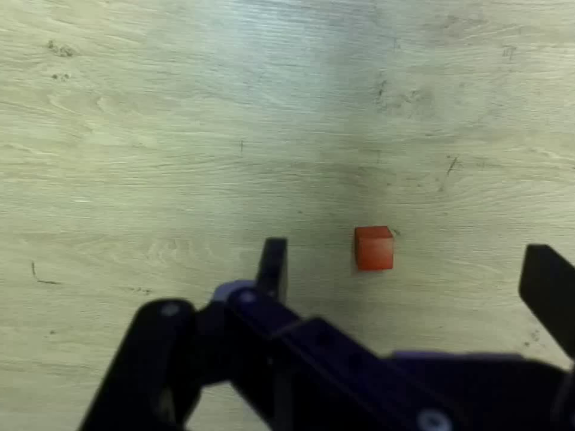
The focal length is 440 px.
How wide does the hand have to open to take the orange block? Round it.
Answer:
~4cm.
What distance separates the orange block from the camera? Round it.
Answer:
~51cm.
